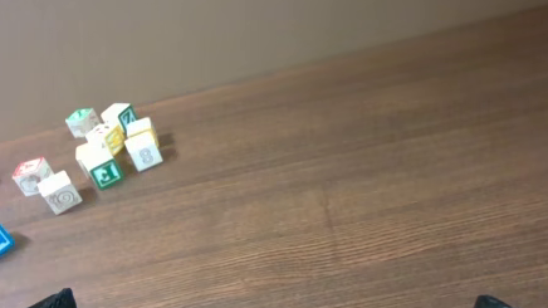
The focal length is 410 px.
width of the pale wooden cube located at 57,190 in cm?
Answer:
3.0 cm
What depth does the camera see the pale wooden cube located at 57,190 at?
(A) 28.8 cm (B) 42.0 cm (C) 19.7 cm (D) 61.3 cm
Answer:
B
